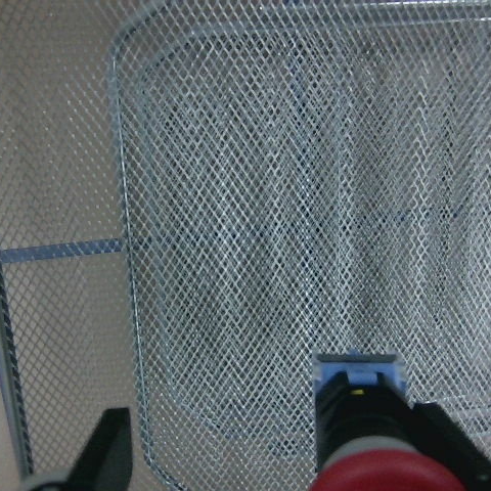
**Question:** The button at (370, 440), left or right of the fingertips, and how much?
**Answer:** Around 1.2 in to the right.

